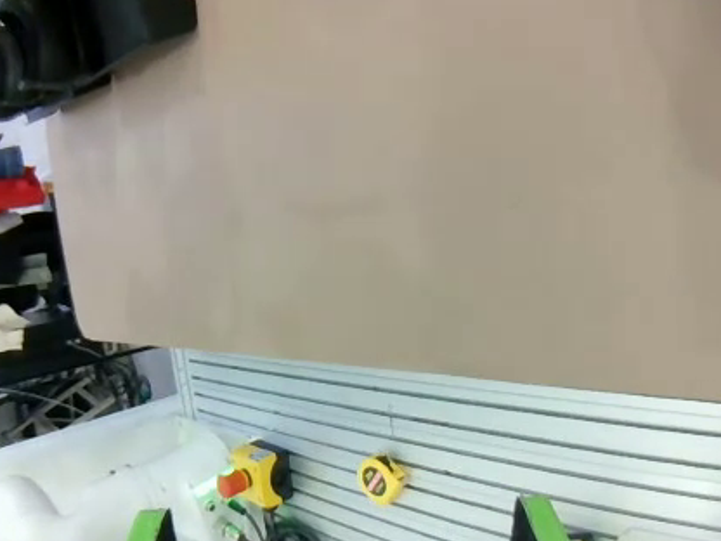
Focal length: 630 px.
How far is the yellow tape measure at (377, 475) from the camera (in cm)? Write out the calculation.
Real span ≈ 6.0 cm
Edges: (363, 461), (397, 496)
Span in the image = √((397 - 363)² + (496 - 461)²) = 49 px
Distance = focal length × real span / span in the image = 630 × 6.0 / 49 = 77.1 cm
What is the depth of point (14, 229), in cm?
173.5
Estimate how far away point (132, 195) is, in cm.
80.6
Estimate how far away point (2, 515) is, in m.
0.801
